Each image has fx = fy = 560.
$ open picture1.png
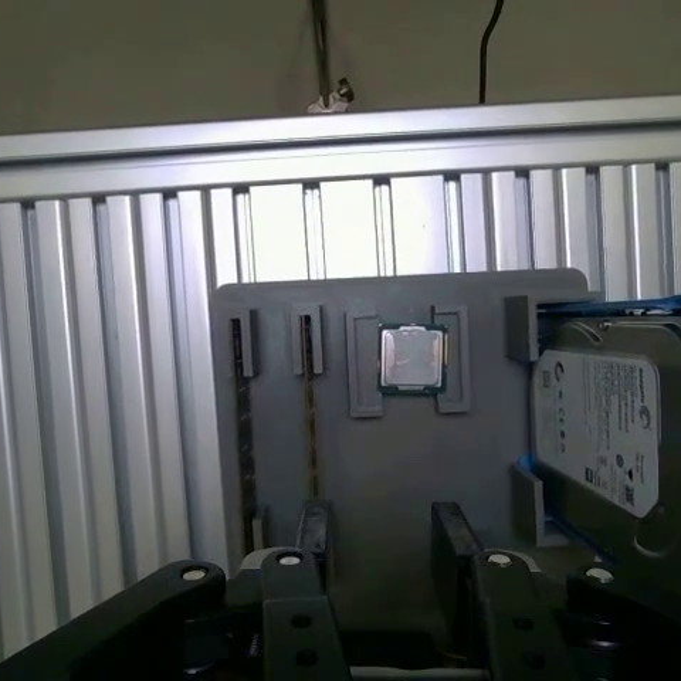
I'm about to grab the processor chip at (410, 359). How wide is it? ~3.3cm
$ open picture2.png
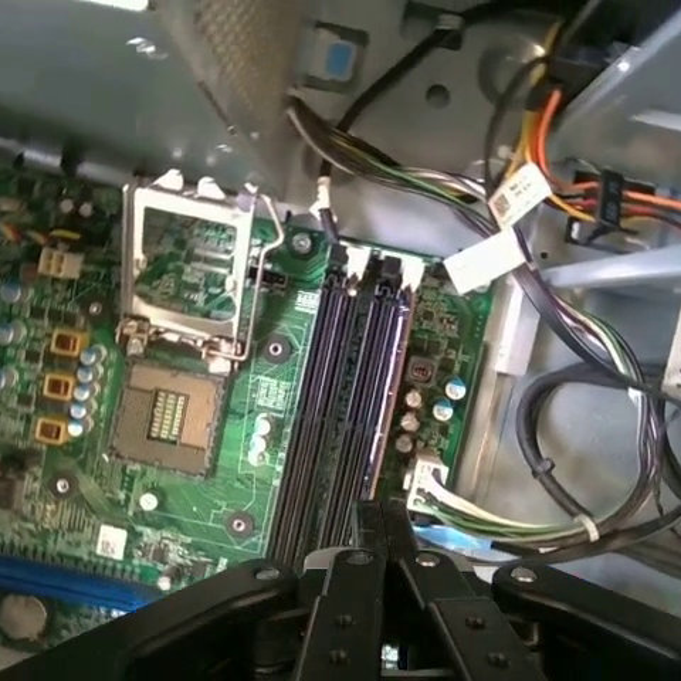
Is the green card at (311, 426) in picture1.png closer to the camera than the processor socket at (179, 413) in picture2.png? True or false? false
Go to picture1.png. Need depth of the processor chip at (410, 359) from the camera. ~29.4cm
